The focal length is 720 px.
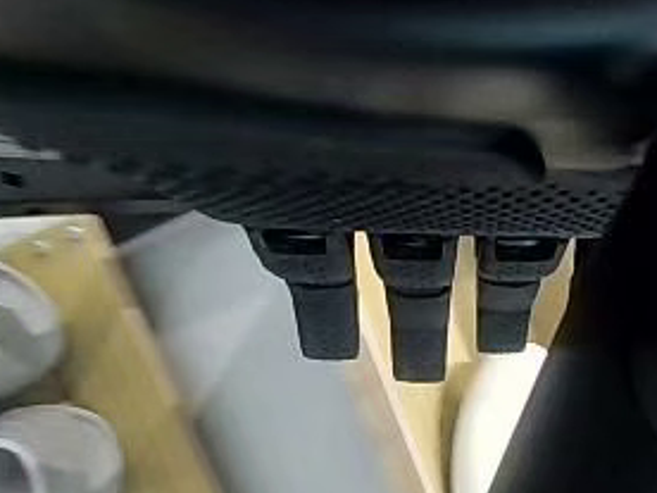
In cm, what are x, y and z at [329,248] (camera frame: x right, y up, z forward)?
(0.0, -0.1, 12.1)

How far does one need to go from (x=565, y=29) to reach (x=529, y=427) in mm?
33

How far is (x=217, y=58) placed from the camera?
5.5 cm

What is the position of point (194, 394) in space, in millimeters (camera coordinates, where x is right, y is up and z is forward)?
(-96, -108, 539)

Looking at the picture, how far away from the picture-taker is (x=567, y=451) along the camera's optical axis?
0.055 metres

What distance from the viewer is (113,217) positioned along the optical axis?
54.9cm

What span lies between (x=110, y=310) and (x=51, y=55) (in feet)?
1.646

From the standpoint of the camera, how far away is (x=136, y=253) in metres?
0.547

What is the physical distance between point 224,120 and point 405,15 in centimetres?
1.7

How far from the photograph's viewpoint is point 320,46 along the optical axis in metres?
0.052

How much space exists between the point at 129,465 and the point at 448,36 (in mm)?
535

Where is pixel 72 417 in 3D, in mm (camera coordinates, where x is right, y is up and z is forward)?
(-164, -115, 506)

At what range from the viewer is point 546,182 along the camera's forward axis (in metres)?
0.065

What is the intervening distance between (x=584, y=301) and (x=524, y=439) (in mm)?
14

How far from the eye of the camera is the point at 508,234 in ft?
0.299

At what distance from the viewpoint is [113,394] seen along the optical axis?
0.539 m

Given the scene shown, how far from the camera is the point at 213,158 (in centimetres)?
6.4
